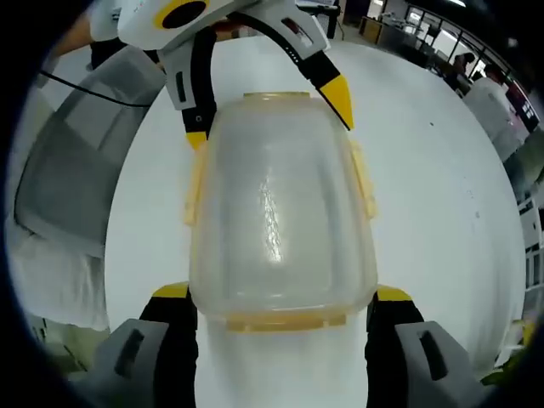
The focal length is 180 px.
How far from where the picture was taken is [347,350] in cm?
12.3

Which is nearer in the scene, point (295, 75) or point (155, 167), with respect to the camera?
point (155, 167)

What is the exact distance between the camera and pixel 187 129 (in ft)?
0.435

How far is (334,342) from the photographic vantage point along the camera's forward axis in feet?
0.417

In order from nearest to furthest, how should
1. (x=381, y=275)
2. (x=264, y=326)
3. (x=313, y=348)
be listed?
(x=264, y=326)
(x=313, y=348)
(x=381, y=275)

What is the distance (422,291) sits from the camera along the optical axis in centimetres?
14.0

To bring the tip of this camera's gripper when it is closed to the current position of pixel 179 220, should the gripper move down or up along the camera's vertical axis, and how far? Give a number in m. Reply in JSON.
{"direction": "up", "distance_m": 0.041}

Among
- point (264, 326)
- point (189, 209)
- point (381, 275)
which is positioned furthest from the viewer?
point (381, 275)

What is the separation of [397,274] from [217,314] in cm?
17.3

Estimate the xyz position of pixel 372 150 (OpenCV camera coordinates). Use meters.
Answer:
(0.124, -0.074, 0.208)

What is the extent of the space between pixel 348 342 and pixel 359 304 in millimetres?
92

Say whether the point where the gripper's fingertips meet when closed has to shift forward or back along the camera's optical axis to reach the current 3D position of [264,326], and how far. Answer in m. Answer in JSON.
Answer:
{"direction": "back", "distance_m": 0.051}

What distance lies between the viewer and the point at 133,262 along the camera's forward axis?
0.150 meters

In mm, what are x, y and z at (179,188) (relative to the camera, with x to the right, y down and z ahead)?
(-114, -21, 185)

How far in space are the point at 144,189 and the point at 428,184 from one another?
1.274 ft

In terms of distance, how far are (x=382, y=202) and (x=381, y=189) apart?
0.054 ft

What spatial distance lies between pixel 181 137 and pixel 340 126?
20.9 cm

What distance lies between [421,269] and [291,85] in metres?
0.333

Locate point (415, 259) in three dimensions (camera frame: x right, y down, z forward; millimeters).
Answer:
(154, 60, 155)

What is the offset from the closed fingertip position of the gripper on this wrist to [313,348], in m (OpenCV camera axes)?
(0.020, 0.074, -0.002)

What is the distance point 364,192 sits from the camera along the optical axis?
4.08 inches

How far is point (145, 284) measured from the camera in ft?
0.466

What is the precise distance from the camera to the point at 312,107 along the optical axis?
0.449ft

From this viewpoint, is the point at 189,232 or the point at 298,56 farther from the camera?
the point at 189,232

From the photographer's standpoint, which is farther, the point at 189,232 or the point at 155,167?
the point at 155,167

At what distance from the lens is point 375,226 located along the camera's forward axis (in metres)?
0.170

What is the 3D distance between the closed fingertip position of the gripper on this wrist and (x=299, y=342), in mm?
68
